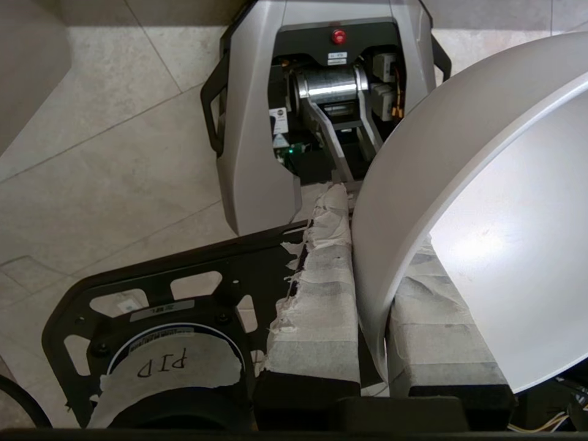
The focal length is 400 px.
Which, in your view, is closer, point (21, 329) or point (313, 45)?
point (313, 45)

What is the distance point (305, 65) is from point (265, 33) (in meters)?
0.143

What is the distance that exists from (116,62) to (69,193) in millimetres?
389

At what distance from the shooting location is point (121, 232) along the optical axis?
1.244 metres

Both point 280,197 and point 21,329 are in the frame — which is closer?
point 280,197

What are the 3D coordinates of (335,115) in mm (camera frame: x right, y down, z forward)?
(101, -250, 948)

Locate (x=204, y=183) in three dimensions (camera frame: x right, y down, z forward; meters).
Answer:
(-0.261, -0.110, 1.209)

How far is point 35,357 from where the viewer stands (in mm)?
1450

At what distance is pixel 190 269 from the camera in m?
0.271

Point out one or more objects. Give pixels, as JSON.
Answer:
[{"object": "white bowl", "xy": [549, 221]}]

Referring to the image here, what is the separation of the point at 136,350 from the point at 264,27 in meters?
0.697

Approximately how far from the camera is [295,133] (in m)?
0.971

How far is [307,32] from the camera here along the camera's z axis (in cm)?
79.5

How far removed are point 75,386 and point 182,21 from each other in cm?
90.0

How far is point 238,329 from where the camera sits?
272 millimetres

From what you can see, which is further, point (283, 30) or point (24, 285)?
point (24, 285)

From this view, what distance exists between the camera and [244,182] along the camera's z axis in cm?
94.8

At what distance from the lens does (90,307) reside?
0.868 feet
